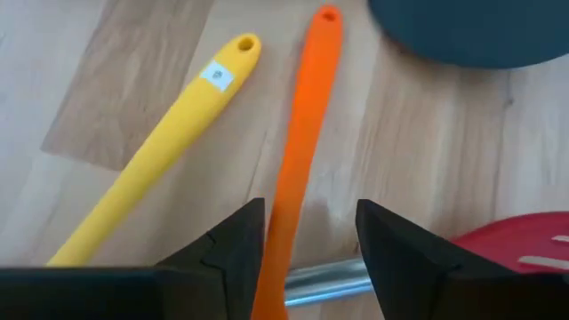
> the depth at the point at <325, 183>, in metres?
0.135 m or so.
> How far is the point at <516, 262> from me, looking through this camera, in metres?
Estimated at 0.122 m.
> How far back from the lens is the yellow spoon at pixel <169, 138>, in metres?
Looks like 0.111 m.
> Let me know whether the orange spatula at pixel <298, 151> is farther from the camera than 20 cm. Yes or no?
no
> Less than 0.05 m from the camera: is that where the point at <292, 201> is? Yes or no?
no
